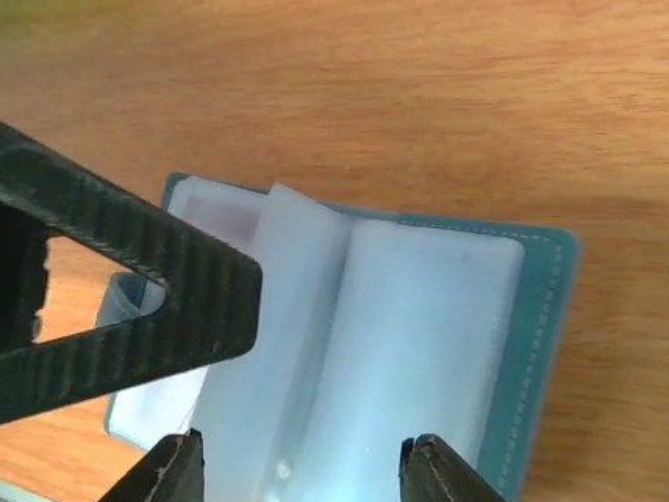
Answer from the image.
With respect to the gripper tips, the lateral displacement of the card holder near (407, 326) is 28mm right.
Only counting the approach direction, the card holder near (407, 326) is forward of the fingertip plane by 67mm.
